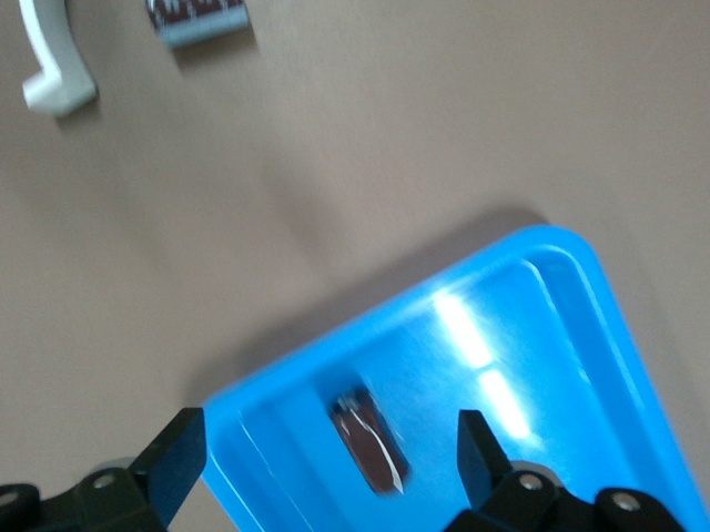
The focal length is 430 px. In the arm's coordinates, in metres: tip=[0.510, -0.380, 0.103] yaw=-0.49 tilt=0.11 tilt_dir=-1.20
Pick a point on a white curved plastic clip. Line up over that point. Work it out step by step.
White curved plastic clip: at (62, 88)
Where the gripper would land: (328, 358)
Offset right in the image: about -0.132 m
Offset up in the image: about 0.148 m
Image right, in the arm's axes = (cos(yaw), sin(yaw)) = (cos(-0.49), sin(-0.49)) = (0.882, -0.471)
Image up, in the arm's axes = (-sin(yaw), cos(yaw)) = (0.471, 0.882)
Move = offset right * image right + offset up * image up = -0.132 * (0.882, -0.471) + 0.148 * (0.471, 0.882) = (-0.047, 0.193) m
New position = tip + move = (0.510, -0.380) + (-0.047, 0.193) = (0.463, -0.187) m
Length of the move = sqrt((-0.047)^2 + 0.193^2) = 0.199 m
Lined up already (within 0.02 m)? 0.199 >= 0.02, so no
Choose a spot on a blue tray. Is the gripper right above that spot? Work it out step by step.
Blue tray: at (514, 335)
Where the gripper would land: (328, 358)
Offset right in the image: about 0.121 m
Offset up in the image: about 0.000 m
Image right, in the arm's axes = (cos(yaw), sin(yaw)) = (cos(-0.49), sin(-0.49)) = (0.882, -0.471)
Image up, in the arm's axes = (-sin(yaw), cos(yaw)) = (0.471, 0.882)
Move = offset right * image right + offset up * image up = 0.121 * (0.882, -0.471) + 0.000 * (0.471, 0.882) = (0.107, -0.057) m
New position = tip + move = (0.510, -0.380) + (0.107, -0.057) = (0.617, -0.437) m
Length of the move = sqrt(0.107^2 + (-0.057)^2) = 0.121 m
Lined up (within 0.02 m)? 0.121 >= 0.02, so no
